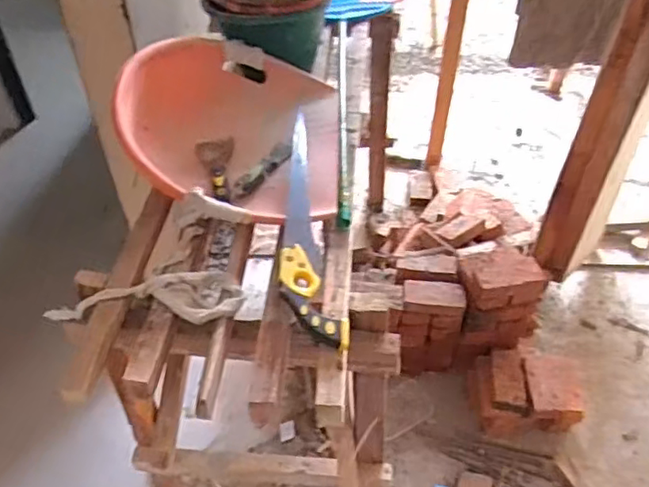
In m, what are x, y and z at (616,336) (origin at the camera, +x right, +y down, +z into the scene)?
(0.902, 0.287, 1.878)

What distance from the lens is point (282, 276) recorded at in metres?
0.857

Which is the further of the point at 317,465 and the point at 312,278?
the point at 317,465

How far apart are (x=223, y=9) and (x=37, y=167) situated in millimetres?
1392

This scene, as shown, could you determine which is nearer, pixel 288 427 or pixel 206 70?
pixel 206 70

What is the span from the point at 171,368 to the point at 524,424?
36.56 inches

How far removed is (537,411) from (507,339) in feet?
0.626

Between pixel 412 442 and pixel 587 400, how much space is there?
523 millimetres

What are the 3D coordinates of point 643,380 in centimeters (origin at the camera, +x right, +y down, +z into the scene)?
(91.4, 39.2, 174.9)

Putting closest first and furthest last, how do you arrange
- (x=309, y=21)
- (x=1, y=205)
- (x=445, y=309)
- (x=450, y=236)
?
(x=309, y=21) → (x=445, y=309) → (x=450, y=236) → (x=1, y=205)

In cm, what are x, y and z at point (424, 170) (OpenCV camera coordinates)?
(38.9, -28.6, 235.2)

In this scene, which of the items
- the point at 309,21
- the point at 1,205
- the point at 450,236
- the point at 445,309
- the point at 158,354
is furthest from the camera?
the point at 1,205

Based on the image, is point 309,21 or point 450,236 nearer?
point 309,21

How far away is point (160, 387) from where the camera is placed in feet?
3.962

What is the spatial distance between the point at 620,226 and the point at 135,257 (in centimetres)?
177.7

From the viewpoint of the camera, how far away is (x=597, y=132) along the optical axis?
163.0cm

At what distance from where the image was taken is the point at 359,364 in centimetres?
92.2

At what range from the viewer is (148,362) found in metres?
0.822

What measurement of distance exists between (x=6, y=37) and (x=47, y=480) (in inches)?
68.51

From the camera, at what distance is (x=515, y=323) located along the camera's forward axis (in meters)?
1.573

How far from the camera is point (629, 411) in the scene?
165.1 cm

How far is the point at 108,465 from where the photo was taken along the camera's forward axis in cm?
150.8

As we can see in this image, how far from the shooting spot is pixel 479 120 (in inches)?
100.34
